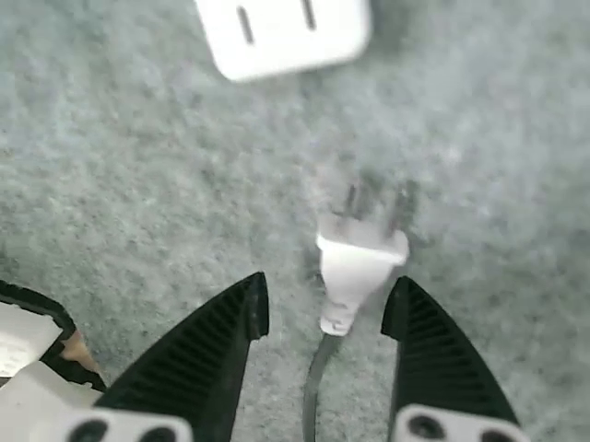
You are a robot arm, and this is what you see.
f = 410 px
Of the two, the white outlet socket located at (281, 31) and the two-prong plug located at (359, 261), which is closest to the camera? Answer in JSON.

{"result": "white outlet socket"}

Could you estimate how far the spot at pixel (388, 50) is from the camera, in mm? Answer in JSON.

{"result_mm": 92}

What distance is the table located at (110, 166) from the camera at, in mm? Answer in JSON.

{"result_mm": 127}

